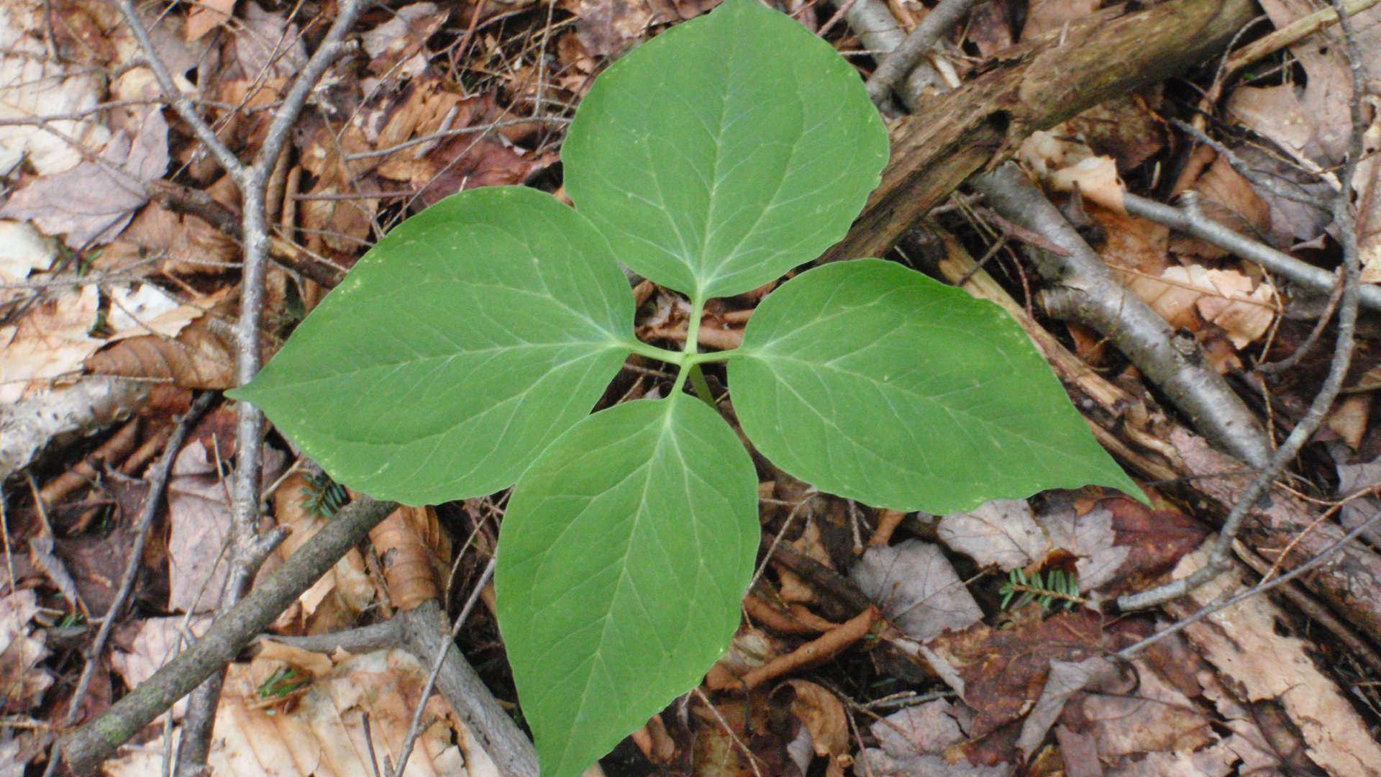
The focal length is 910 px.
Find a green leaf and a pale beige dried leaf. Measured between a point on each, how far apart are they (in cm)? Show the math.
Green leaf: pixel (906, 394), depth ≈ 20.9 cm
Pale beige dried leaf: pixel (1208, 300), depth ≈ 29.1 cm
Gap in the image plane ≈ 12.0 cm
Depth gap = 29.1 - 20.9 = 8.2 cm
Distance = √(gap in the image plane² + depth gap²) = √(12.0² + 8.2²) = 14.5 cm
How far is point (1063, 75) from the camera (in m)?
0.27
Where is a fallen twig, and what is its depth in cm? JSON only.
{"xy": [137, 547], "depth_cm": 31.6}
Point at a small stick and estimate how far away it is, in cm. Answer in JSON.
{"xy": [223, 637], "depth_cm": 23.0}
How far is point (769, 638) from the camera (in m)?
0.28
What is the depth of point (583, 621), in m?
0.20
